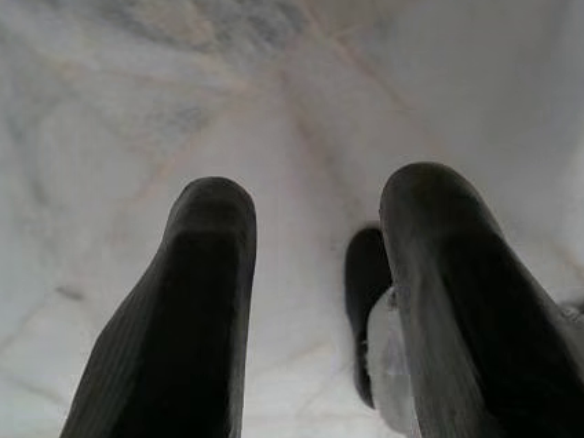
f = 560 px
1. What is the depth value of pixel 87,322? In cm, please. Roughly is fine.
67 cm
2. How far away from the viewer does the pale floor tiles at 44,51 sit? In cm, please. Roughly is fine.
67 cm
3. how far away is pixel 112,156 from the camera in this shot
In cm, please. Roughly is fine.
66 cm
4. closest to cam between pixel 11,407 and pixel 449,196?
pixel 449,196
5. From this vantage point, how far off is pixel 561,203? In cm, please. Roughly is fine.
64 cm
